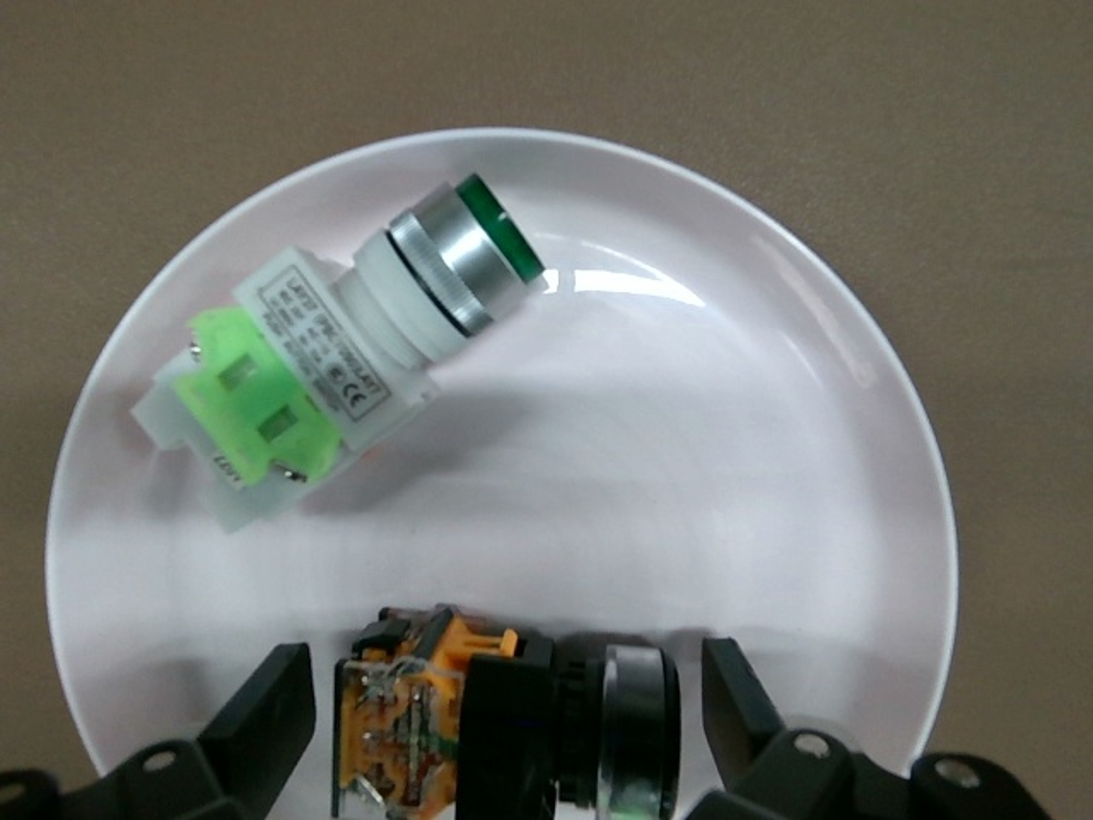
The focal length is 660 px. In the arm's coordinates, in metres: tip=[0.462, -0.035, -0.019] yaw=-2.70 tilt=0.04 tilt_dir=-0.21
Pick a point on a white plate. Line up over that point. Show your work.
White plate: pixel (685, 451)
Where the gripper would land: (506, 653)
Offset right in the picture: about 0.041 m
Offset up in the picture: about 0.052 m
Picture right, in the arm's axes = (cos(yaw), sin(yaw)) = (cos(-2.70), sin(-2.70)) = (-0.904, -0.427)
Picture up, in the arm's axes = (-sin(yaw), cos(yaw)) = (0.427, -0.904)
Move = offset right * picture right + offset up * picture up = 0.041 * (-0.904, -0.427) + 0.052 * (0.427, -0.904) = (-0.015, -0.065) m
Target = tip + move = (0.462, -0.035) + (-0.015, -0.065) = (0.447, -0.100) m
Distance to move = sqrt((-0.015)^2 + (-0.065)^2) = 0.067 m
Lined up before the move (within 0.02 m)? 0.067 >= 0.02, so no
